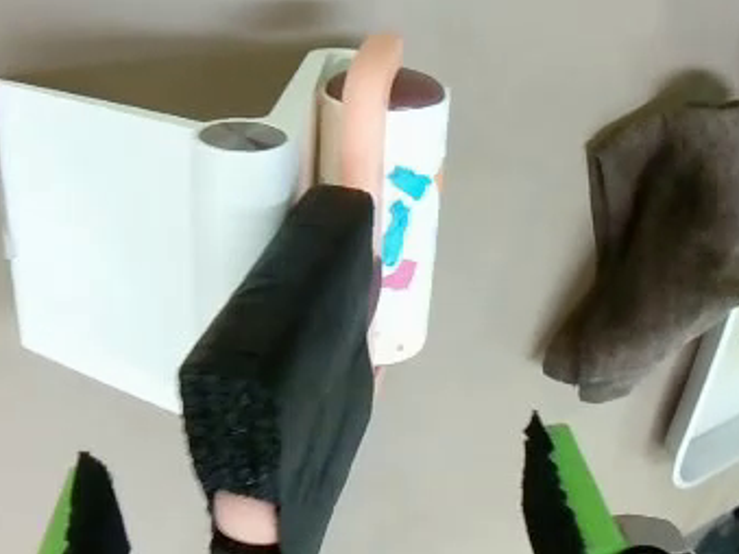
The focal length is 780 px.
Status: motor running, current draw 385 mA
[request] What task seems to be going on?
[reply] Possibly picking up or moving household items
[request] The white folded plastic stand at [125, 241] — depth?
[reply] 22.6 centimeters.
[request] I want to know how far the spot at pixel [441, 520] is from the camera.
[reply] 46.7 centimeters.
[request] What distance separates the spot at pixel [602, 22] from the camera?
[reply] 34.4 centimeters.
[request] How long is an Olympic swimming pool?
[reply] An Olympic swimming pool is 50 metres long.
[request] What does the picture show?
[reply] A view from a gripper shows a black block-shaped object with a pinkish strap in front of a white folded object and a white cylinder with blue and pink patches, with a dark greyish-brown cloth to the right on a pale surface.
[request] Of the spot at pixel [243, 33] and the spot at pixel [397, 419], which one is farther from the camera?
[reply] The spot at pixel [397, 419].
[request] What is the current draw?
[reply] The current draw is 385 mA.
